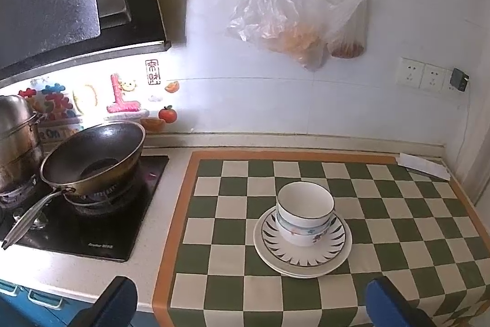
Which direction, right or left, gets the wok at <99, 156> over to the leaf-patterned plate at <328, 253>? right
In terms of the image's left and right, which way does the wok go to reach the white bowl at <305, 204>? right
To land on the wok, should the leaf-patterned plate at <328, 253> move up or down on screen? up
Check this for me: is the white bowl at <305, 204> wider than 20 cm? no
